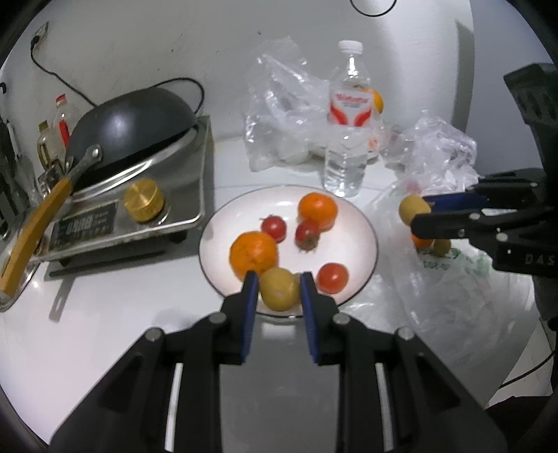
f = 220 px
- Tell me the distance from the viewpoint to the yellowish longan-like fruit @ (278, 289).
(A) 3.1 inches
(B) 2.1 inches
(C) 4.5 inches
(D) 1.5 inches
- (C) 4.5 inches
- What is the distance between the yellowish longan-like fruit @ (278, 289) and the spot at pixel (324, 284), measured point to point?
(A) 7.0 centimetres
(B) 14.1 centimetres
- (A) 7.0 centimetres
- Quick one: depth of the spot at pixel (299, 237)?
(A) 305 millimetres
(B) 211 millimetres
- (B) 211 millimetres
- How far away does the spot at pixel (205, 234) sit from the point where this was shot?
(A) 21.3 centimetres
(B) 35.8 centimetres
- (A) 21.3 centimetres
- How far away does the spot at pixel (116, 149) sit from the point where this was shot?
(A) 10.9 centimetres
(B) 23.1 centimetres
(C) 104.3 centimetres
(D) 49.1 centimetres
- (B) 23.1 centimetres
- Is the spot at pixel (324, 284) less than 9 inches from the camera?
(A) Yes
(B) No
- (A) Yes
